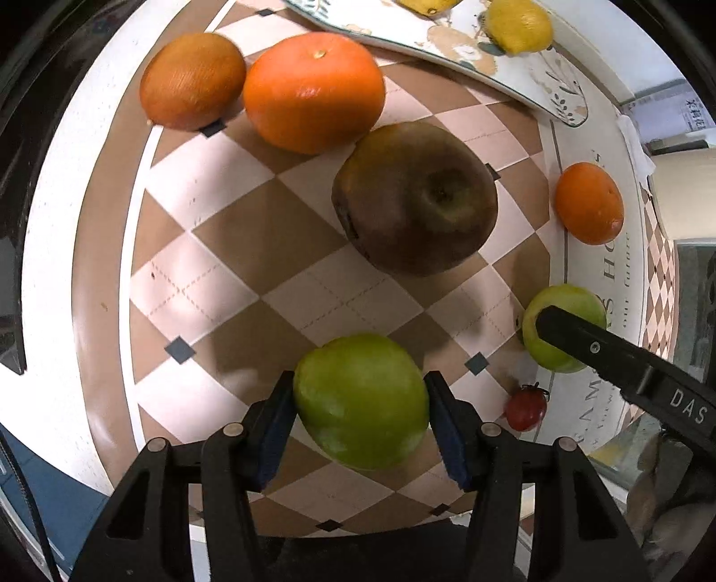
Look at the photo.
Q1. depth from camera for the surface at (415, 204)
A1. 8.5cm.

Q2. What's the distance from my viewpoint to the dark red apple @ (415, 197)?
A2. 8.4cm.

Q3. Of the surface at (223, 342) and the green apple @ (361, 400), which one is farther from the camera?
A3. The surface at (223, 342).

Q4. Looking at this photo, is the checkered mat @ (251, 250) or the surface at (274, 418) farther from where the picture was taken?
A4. The checkered mat @ (251, 250).

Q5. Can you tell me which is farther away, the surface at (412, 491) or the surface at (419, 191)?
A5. The surface at (412, 491).

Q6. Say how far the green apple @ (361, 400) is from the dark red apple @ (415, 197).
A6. 7.1cm.

